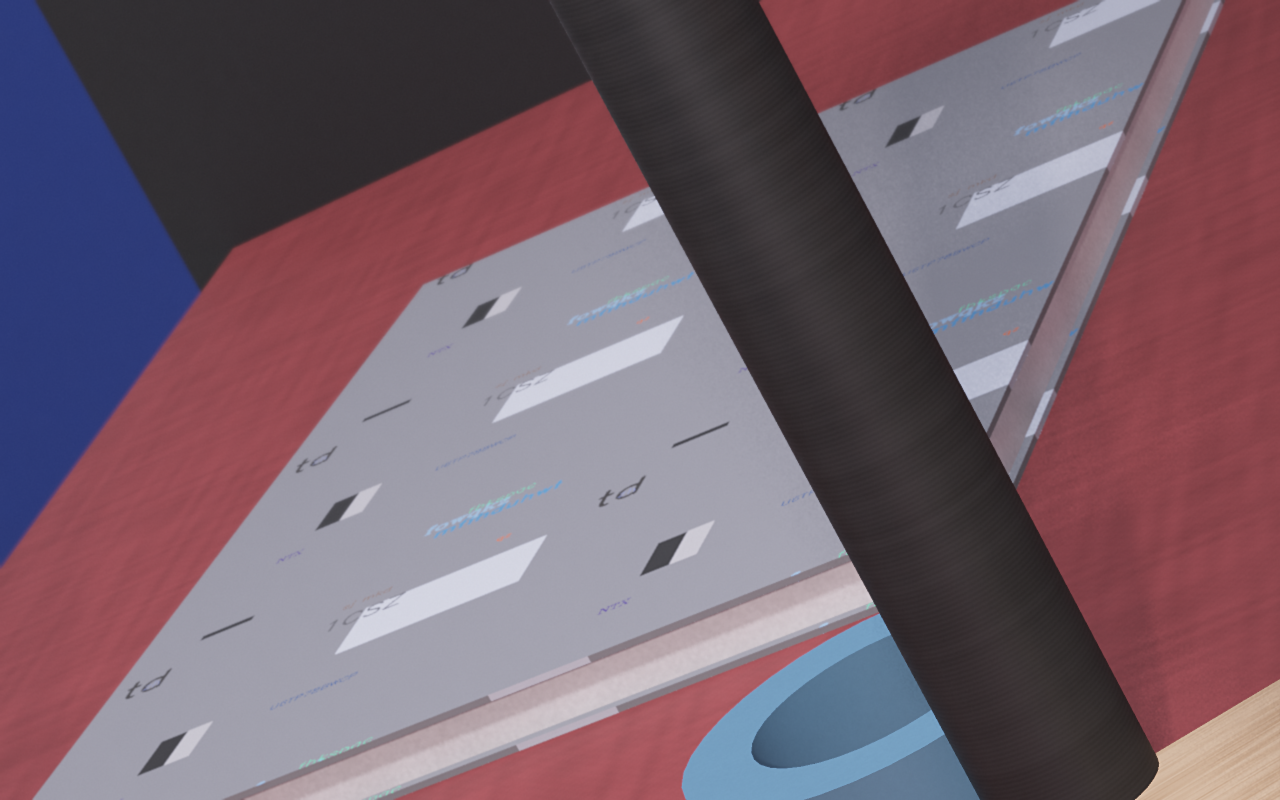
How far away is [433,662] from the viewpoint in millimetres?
696

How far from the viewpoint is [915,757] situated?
0.539 m

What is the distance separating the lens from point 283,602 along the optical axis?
0.764 m

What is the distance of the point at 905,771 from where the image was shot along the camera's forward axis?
54.0 cm

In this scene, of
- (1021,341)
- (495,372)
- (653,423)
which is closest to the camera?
(1021,341)

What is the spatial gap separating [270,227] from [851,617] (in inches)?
17.92

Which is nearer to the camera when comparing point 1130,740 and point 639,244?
point 1130,740

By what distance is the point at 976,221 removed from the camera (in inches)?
30.13

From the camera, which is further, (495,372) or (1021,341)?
(495,372)

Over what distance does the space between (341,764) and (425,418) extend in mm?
152

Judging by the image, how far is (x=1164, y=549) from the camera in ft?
2.025

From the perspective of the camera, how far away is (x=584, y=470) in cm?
74.7

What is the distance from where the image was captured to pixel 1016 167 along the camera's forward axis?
30.82 inches

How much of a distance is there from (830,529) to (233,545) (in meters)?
0.178

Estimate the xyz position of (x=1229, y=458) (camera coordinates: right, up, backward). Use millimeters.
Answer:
(77, -8, -636)

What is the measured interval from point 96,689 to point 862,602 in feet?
0.654

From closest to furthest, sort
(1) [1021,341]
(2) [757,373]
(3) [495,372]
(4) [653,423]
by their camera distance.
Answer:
1. (2) [757,373]
2. (1) [1021,341]
3. (4) [653,423]
4. (3) [495,372]

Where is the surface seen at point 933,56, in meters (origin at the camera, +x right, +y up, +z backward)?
(0.055, 0.065, -0.924)

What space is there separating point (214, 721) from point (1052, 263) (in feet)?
0.463

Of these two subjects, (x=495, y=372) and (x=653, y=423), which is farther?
(x=495, y=372)

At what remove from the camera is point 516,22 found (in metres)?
1.061

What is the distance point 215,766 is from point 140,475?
238 mm

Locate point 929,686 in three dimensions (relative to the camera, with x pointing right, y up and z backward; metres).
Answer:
(0.031, -0.031, -0.524)
